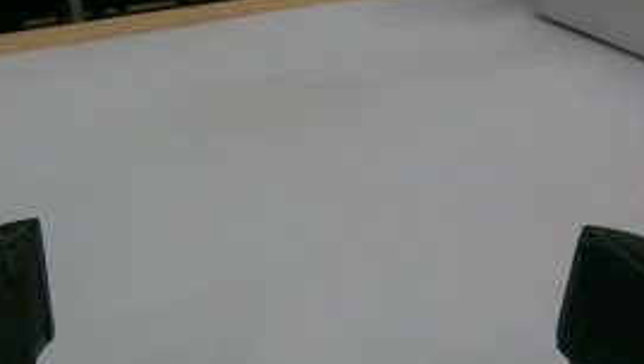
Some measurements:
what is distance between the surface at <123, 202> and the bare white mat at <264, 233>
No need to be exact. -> 70 millimetres
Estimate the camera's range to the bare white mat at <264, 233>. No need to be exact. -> 232 millimetres
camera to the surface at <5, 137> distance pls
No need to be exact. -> 272 millimetres
